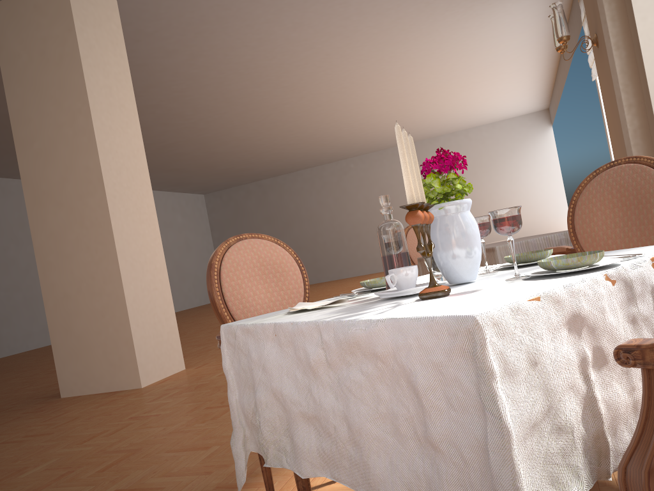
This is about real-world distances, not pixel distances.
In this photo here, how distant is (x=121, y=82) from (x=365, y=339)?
5126mm

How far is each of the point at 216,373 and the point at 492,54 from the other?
8591mm

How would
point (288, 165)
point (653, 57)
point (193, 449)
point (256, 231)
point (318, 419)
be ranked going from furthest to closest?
1. point (256, 231)
2. point (288, 165)
3. point (653, 57)
4. point (193, 449)
5. point (318, 419)

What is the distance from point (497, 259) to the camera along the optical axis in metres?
3.14

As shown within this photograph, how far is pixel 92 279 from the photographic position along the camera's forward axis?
4928 millimetres

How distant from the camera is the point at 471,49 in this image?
10.2 metres

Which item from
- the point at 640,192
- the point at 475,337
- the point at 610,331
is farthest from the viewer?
the point at 640,192

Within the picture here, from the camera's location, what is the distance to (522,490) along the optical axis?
28.5 inches

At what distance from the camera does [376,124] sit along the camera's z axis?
14916 mm

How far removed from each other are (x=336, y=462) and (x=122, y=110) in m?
4.92

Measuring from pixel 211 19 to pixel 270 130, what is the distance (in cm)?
626

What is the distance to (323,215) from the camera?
1971cm

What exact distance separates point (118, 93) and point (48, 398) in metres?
2.88

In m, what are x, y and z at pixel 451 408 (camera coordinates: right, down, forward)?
(0.18, 0.22, 0.80)

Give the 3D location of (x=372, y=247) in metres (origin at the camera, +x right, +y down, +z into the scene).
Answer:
(1.55, -0.18, 19.19)

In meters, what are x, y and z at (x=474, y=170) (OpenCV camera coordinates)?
(4.69, -2.60, 17.95)

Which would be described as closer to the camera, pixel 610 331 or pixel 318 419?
pixel 610 331

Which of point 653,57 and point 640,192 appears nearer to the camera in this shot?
point 640,192

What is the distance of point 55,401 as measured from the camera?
500cm

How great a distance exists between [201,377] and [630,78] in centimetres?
390

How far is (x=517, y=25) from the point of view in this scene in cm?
940

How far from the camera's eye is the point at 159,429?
10.7ft
